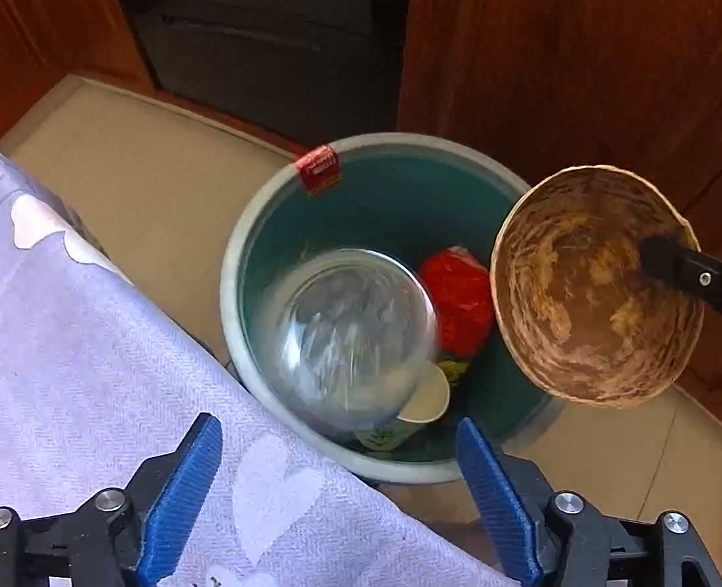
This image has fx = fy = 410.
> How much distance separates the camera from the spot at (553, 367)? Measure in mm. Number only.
164
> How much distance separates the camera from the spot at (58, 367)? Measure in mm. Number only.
157
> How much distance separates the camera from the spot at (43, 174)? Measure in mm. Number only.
814
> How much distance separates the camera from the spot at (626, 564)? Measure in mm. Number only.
57
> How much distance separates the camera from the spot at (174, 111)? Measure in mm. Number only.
851
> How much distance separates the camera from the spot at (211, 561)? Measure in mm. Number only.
127
